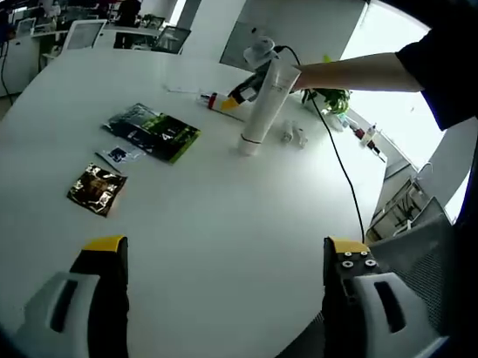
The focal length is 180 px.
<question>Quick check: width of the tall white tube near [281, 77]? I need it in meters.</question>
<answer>about 0.04m</answer>
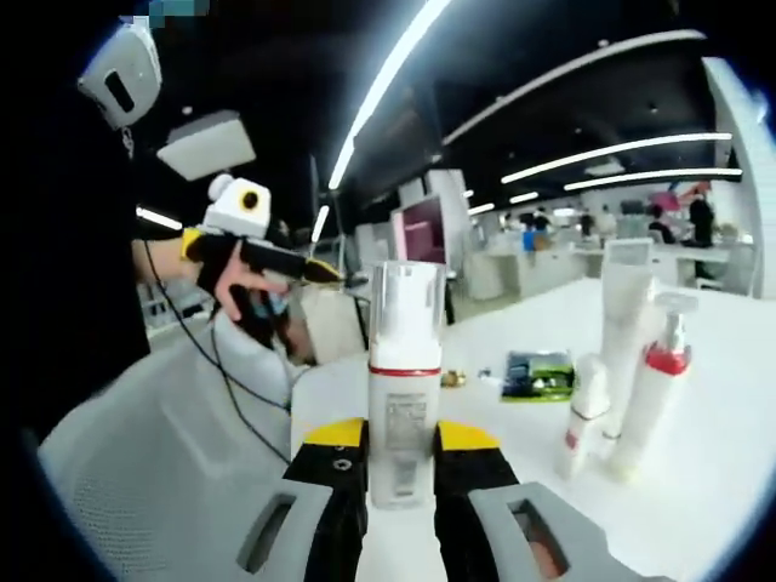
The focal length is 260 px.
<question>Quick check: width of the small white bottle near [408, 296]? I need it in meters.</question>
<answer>about 0.03m</answer>
